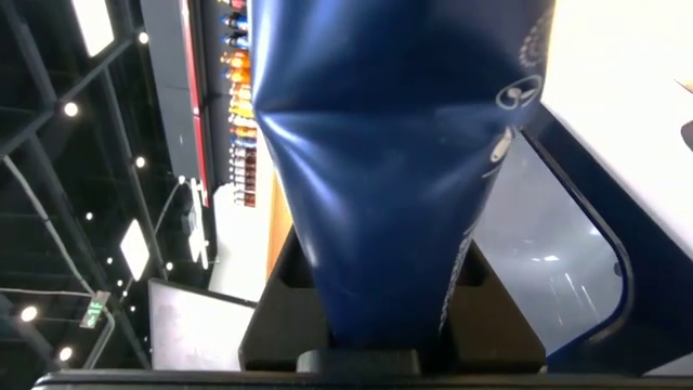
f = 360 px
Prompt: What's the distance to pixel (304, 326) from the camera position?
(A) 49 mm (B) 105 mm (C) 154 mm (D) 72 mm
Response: D

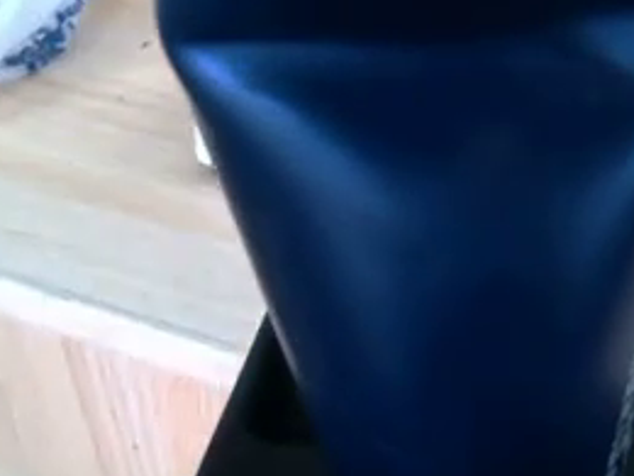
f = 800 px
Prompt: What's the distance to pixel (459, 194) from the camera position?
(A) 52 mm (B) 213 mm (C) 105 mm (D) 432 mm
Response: A

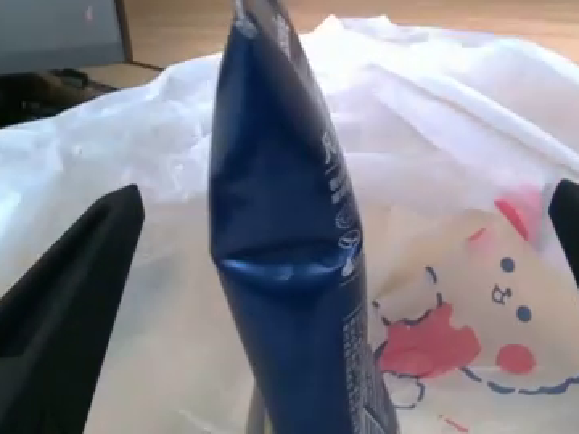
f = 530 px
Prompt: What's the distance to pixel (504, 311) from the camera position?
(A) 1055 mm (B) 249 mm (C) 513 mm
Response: B

